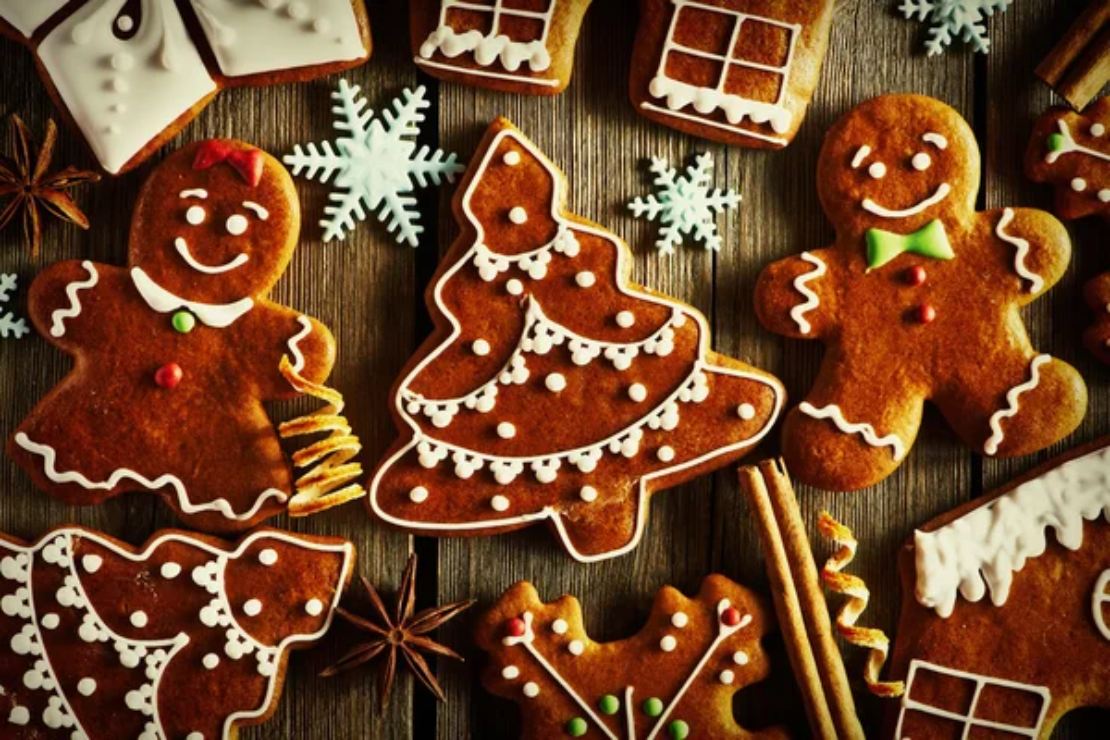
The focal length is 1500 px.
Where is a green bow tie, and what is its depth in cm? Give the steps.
Location: (907, 243)
Edge pixels: (868, 248), (946, 239)
Size in the image = √((946 − 868)² + (248 − 239)²) = 79 px
True size ≈ 1.7 cm
Distance from the camera = focal length × true size / size in the image = 1500 × 1.7 / 79 = 32.3 cm
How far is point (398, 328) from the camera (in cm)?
32.8
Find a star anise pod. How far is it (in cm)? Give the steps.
Location: (400, 635)
Edge pixels: (326, 676), (468, 600)
Size in the image = √((468 − 326)² + (676 − 600)²) = 161 px
True size ≈ 3.4 cm
Distance from the camera = focal length × true size / size in the image = 1500 × 3.4 / 161 = 31.7 cm
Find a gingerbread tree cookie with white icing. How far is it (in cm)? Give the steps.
Location: (554, 376)
Edge pixels: (480, 147), (616, 554)
Size in the image = √((616 − 480)² + (554 − 147)²) = 429 px
True size ≈ 9.1 cm
Distance from the camera = focal length × true size / size in the image = 1500 × 9.1 / 429 = 31.8 cm
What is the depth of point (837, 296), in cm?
32.3
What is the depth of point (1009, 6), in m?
0.334
